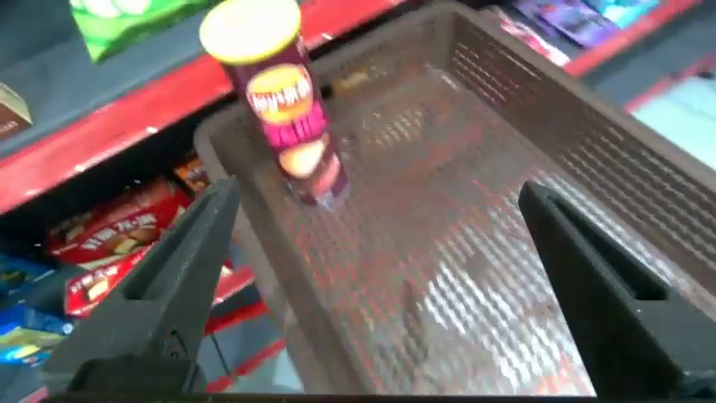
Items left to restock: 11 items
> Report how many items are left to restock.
11 items
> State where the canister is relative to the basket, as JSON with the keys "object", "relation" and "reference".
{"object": "canister", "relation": "in", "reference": "basket"}
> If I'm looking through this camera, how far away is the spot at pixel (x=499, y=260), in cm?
38.4
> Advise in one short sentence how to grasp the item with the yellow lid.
Grip it gently around the middle of its body so it isn't crushed, and keep it upright.
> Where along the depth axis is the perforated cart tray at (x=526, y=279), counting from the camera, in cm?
37.1
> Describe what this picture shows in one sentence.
A gripper's two dark fingers reach over a brown perforated basket holding a tall canister with a yellow lid, with shelves of colorful packaged snacks behind it.
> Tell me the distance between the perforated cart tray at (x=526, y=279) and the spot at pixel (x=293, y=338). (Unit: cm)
24.2
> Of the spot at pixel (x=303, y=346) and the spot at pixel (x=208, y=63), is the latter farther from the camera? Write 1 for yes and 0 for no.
1
